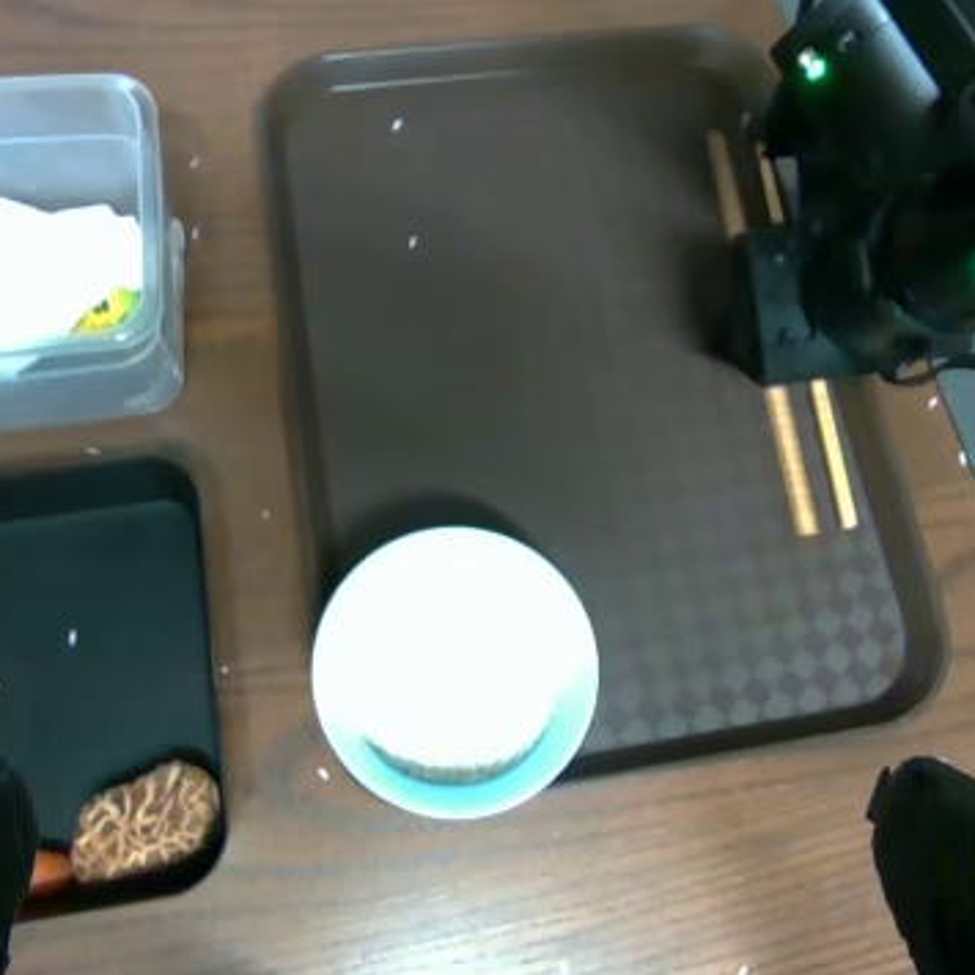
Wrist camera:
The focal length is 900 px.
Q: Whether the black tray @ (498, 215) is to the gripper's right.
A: yes
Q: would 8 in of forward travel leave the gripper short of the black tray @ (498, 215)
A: yes
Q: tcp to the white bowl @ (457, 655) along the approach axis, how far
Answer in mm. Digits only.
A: 266
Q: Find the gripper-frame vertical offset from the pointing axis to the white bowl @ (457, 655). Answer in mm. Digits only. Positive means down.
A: 176
